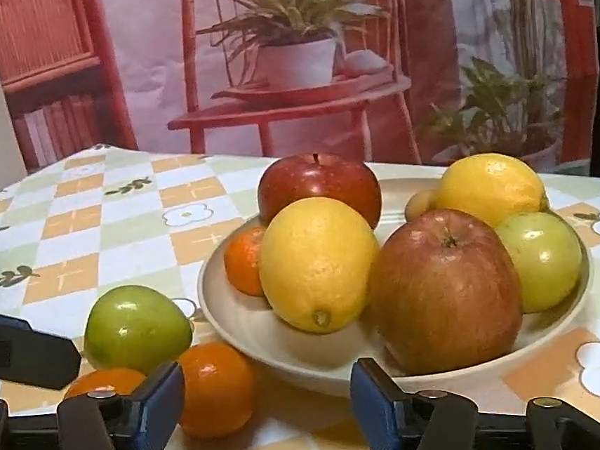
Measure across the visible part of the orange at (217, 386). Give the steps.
Physical size: about 3.8 cm
Edge pixels: (216, 340), (219, 438)
Size in the image = sqrt((219 - 216)^2 + (438 - 340)^2) = 98 px
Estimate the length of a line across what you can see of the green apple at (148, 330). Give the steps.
Physical size: about 4.8 cm
Edge pixels: (86, 321), (192, 337)
Size in the image = sqrt((192 - 86)^2 + (337 - 321)^2) = 107 px
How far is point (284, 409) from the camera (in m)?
0.207
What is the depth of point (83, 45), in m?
0.813
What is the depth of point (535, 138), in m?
1.065
